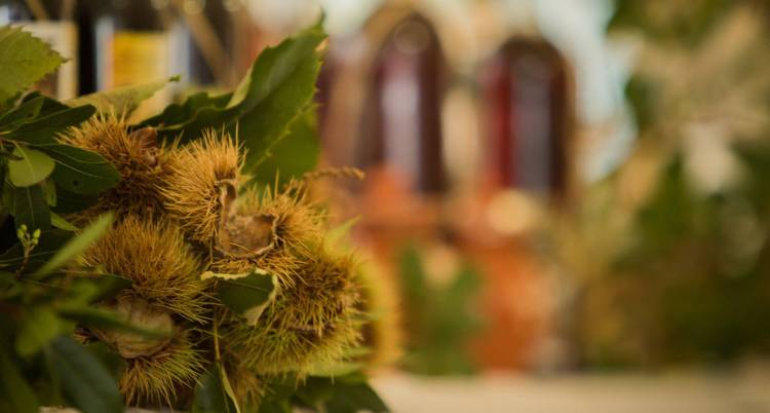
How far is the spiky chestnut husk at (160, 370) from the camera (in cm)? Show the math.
Endpoints: (122, 370), (200, 370)
True size ≈ 4.4 cm
Apparent size = 200 − 122 = 78 px
Focal length ≈ 1600 px
Distance from the camera = focal length × true size ÷ apparent size = 1600 × 4.4 ÷ 78 = 90.3 cm
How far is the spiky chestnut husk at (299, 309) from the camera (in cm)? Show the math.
Endpoints: (244, 367), (352, 259)
True size ≈ 8.7 cm
Apparent size = √((352 − 244)² + (367 − 259)²) = 153 px
Distance from the camera = focal length × true size ÷ apparent size = 1600 × 8.7 ÷ 153 = 91.0 cm
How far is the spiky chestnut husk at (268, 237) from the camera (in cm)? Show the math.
Endpoints: (214, 233), (323, 233)
True size ≈ 6.2 cm
Apparent size = 323 − 214 = 109 px
Distance from the camera = focal length × true size ÷ apparent size = 1600 × 6.2 ÷ 109 = 91.0 cm
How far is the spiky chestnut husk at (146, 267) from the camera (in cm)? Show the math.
Endpoints: (82, 256), (205, 301)
True size ≈ 7.3 cm
Apparent size = √((205 − 82)² + (301 − 256)²) = 131 px
Distance from the camera = focal length × true size ÷ apparent size = 1600 × 7.3 ÷ 131 = 89.2 cm
